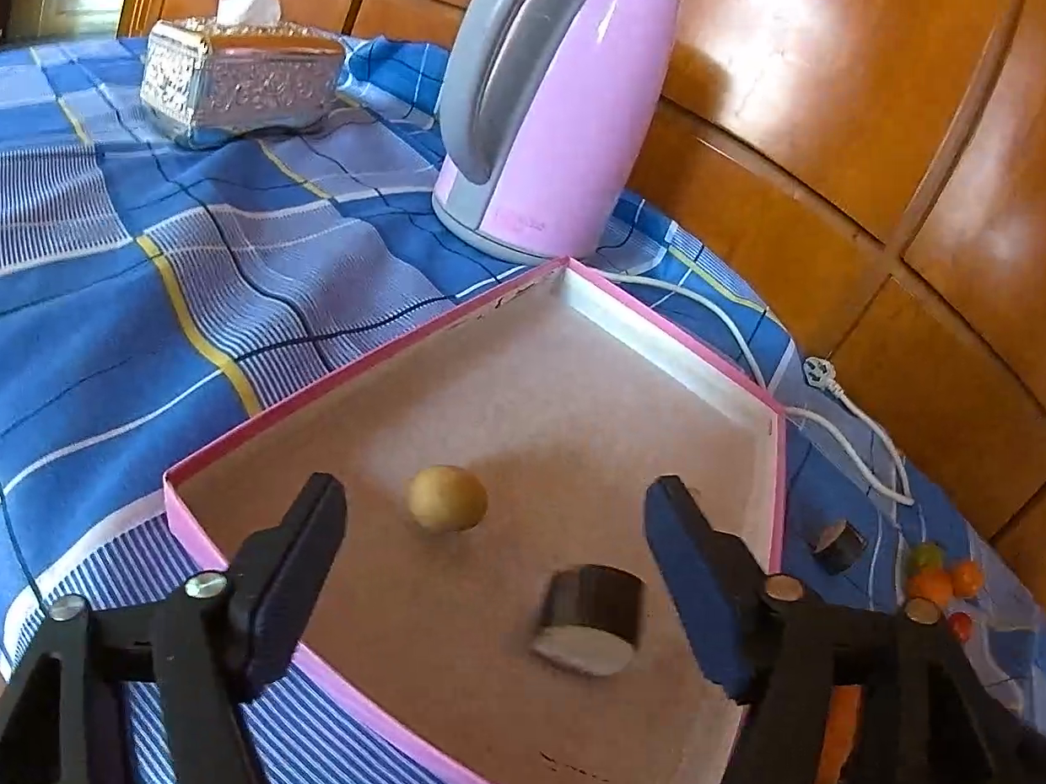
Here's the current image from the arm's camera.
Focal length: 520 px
Input: If one were laid flat on top of the other, which could completely hide the other from above, the tan round fruit @ (448, 498) or the pink kettle?
(A) the pink kettle
(B) the tan round fruit
Output: A
Input: When carrying the tan round fruit @ (448, 498) past obstacles, does the arm need less clearance than with the pink kettle?
(A) yes
(B) no
Output: A
Input: In a Cartesian frame with y pointing up over the image, would subtracting the y of the pink kettle from the y of the tan round fruit @ (448, 498) give a positive or negative number?
(A) negative
(B) positive
Output: A
Input: If y coordinates were measured upward from the bottom edge of the photo, which of the tan round fruit @ (448, 498) or the pink kettle would have the larger y?
(A) the pink kettle
(B) the tan round fruit
Output: A
